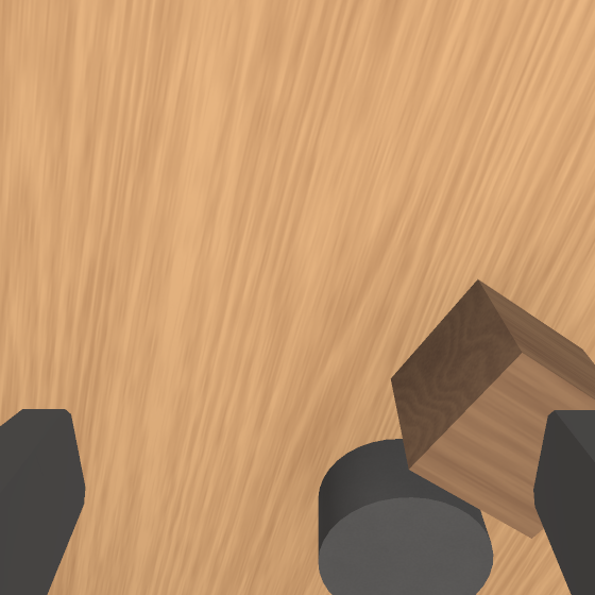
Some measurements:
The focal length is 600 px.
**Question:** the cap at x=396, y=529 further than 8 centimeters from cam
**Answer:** Yes.

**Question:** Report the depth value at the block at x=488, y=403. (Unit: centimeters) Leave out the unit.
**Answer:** 14.8

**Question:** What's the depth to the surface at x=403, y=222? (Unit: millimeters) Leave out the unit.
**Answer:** 174

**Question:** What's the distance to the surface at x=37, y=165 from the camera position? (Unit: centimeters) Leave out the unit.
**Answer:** 16.9

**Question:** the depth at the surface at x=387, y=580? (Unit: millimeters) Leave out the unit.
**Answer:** 197

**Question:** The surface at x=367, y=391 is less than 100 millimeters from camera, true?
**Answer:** No.

